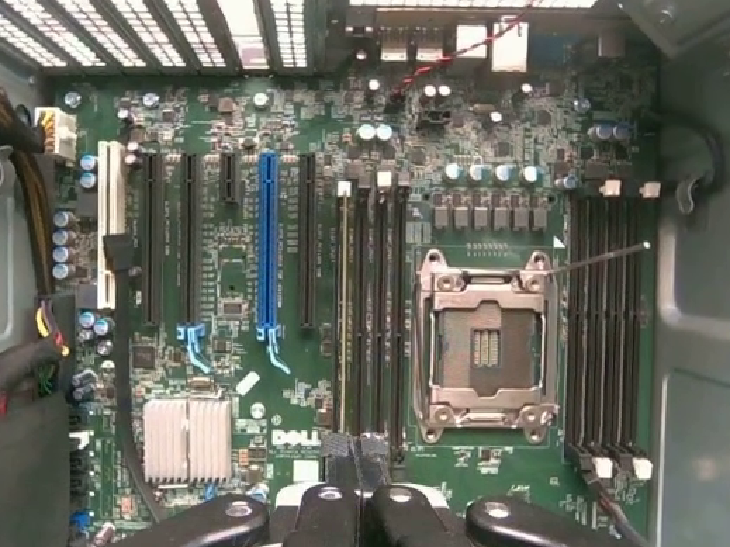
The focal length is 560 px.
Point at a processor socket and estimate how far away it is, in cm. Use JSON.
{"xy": [484, 325], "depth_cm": 29.2}
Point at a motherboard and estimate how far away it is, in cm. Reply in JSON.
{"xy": [356, 241], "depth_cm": 29.2}
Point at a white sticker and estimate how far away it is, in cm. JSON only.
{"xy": [251, 380], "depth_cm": 29.6}
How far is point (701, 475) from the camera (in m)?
0.262
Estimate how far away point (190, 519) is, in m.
0.092
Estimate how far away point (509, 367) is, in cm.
29.2
